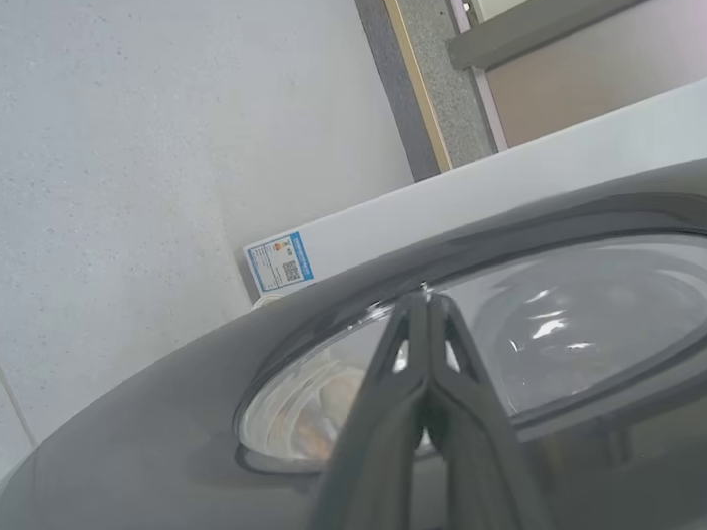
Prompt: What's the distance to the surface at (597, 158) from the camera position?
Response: Approximately 0.424 metres.

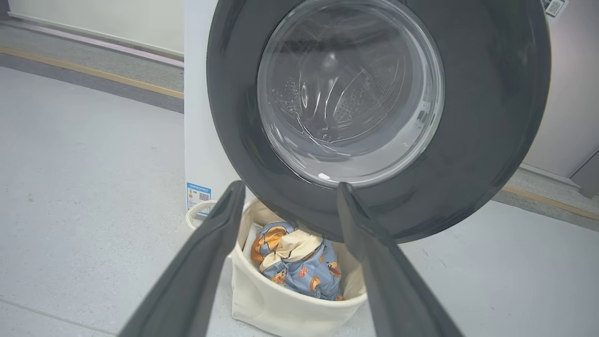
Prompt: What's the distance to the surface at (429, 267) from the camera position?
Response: Approximately 0.772 metres.

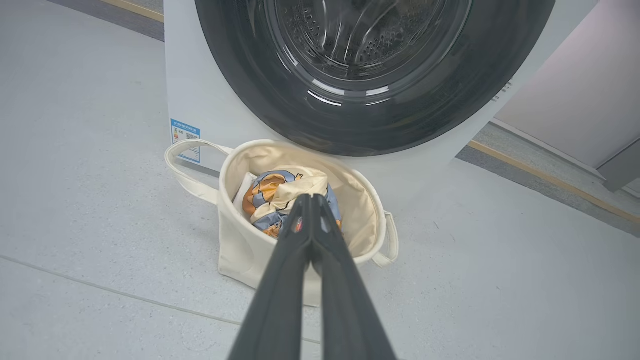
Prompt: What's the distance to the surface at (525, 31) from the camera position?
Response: Approximately 0.318 metres.

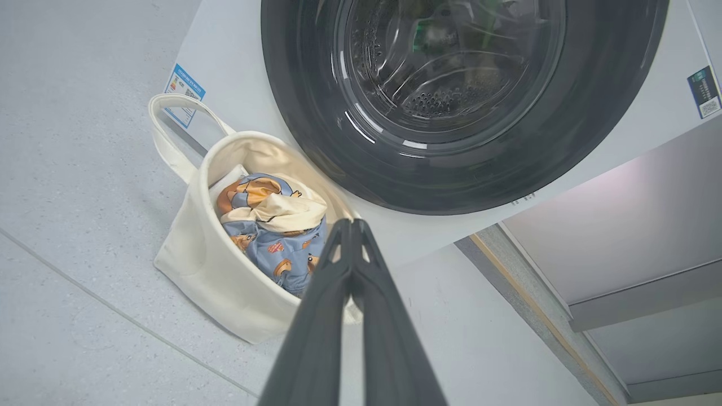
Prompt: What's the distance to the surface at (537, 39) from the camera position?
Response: Approximately 0.344 metres.

